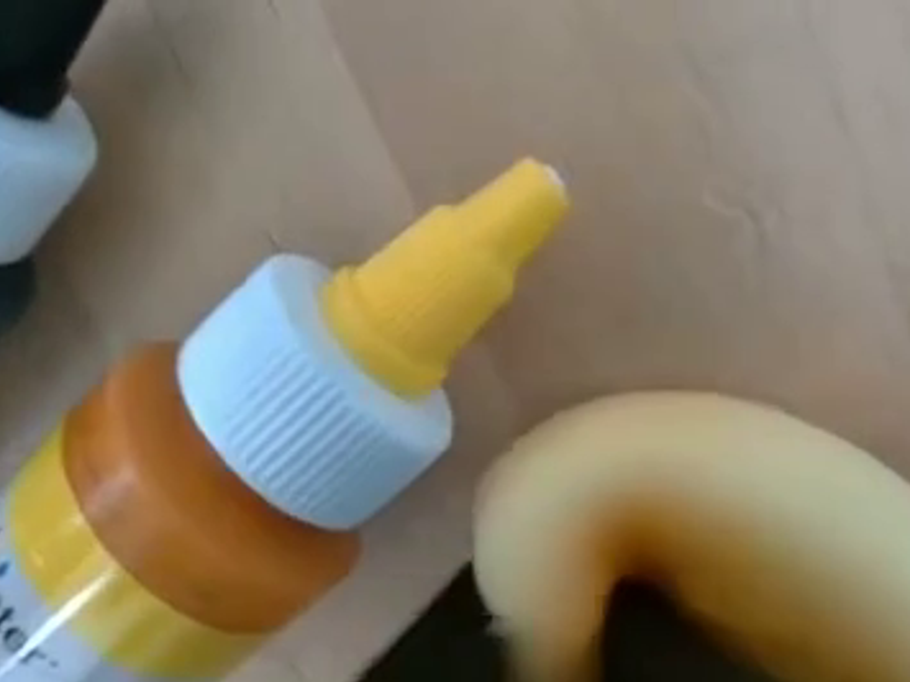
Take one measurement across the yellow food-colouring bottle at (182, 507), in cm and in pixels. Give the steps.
Physical size ≈ 3.1 cm
Edges: (81, 406), (292, 616)
Size in the image = √((292 - 81)² + (616 - 406)²) = 298 px
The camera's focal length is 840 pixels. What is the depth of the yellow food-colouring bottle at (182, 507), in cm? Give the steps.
Distance = focal length × physical size / size in the image = 840 × 3.1 / 298 = 8.7 cm
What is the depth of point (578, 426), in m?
0.091
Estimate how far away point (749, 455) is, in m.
0.086
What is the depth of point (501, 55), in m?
0.090
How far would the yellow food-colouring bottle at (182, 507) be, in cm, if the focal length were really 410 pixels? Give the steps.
Distance = focal length × physical size / size in the image = 410 × 3.1 / 298 = 4.3 cm
